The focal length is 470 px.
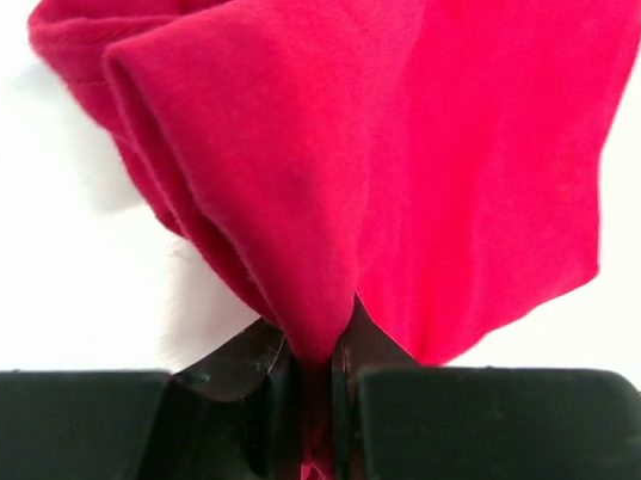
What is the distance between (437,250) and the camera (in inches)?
8.83

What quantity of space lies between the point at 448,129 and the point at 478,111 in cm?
1.7

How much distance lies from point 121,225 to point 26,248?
32 millimetres

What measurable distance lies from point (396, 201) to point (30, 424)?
18.2cm

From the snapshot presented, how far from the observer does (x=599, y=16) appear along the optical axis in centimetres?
20.6

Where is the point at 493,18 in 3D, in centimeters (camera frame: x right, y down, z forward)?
(7.1, -9.0, 18.5)

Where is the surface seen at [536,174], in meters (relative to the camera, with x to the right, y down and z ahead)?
(0.112, -0.034, 0.236)

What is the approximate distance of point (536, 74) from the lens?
0.209 metres

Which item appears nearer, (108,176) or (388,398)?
(388,398)

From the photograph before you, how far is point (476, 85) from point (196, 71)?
140 millimetres

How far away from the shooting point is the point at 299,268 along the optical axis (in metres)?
0.107

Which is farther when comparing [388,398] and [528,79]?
[528,79]

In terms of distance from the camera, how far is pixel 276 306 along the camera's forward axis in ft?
0.341

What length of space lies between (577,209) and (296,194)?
0.212 metres

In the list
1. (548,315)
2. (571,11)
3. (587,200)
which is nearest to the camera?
(571,11)

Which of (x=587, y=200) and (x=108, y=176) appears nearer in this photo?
(x=108, y=176)

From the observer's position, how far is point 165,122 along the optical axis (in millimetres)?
98

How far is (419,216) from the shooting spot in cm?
21.5

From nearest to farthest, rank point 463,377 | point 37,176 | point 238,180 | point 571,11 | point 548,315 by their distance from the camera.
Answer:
point 463,377, point 238,180, point 37,176, point 571,11, point 548,315

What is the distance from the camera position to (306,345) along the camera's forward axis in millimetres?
102

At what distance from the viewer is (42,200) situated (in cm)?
16.2

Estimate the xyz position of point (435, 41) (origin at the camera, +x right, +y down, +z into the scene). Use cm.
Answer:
(4.5, -7.9, 18.2)

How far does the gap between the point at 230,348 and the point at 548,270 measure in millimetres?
231
